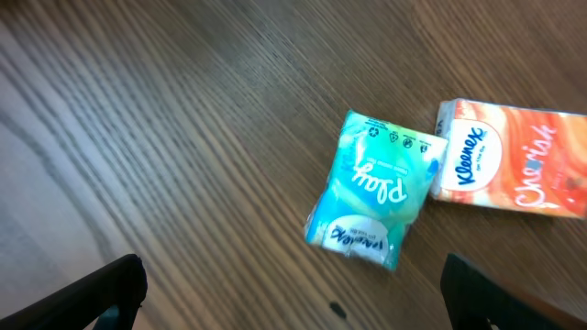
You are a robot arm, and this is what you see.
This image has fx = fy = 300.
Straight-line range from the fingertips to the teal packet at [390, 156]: 7.5 cm.
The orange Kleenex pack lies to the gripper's right.
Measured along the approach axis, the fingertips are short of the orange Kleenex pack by 5.8 cm.
